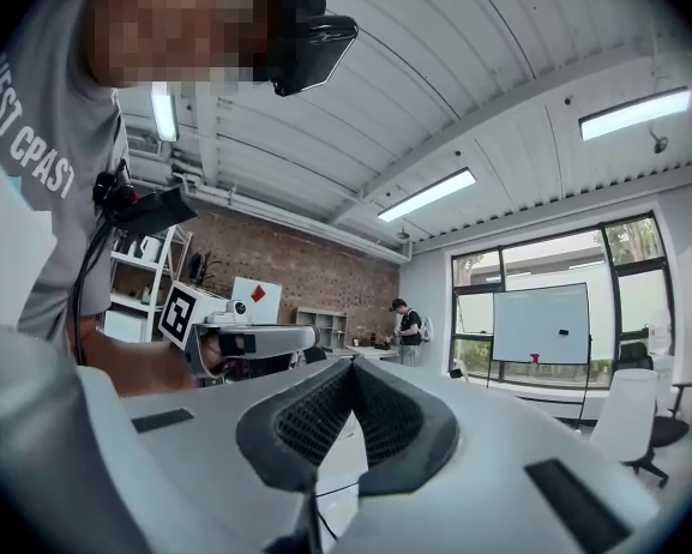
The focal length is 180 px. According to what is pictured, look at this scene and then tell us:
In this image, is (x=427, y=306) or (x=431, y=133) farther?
(x=427, y=306)

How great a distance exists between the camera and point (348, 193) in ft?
7.631

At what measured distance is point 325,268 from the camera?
10.079 feet

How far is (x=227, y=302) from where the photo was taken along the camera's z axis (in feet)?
0.729

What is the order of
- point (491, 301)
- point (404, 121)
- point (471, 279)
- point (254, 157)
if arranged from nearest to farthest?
point (404, 121) < point (254, 157) < point (491, 301) < point (471, 279)

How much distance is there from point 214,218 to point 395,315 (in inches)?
148.19

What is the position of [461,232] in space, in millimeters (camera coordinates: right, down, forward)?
(2007, -778, 2789)

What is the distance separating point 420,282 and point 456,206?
1701 millimetres

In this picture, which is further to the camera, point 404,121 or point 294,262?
point 294,262

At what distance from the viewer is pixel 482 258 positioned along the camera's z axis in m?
2.741

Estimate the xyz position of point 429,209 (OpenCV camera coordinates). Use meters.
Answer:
(1.242, -1.002, 2.439)

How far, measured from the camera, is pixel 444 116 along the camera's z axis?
1.094 metres

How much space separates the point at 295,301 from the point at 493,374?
333.2cm

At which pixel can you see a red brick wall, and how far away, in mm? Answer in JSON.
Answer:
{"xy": [316, 279], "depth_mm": 2954}

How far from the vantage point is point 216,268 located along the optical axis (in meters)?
2.180

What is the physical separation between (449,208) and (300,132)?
217.7 centimetres

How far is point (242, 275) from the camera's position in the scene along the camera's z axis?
2362 millimetres

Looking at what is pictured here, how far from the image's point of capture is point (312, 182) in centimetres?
223.8
